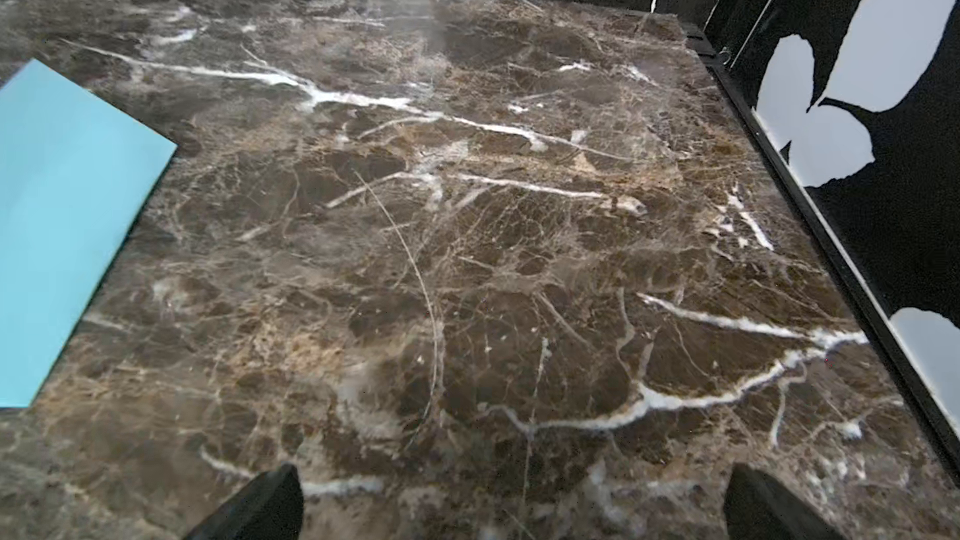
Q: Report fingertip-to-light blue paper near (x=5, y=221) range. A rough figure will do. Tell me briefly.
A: Something like 8 inches.
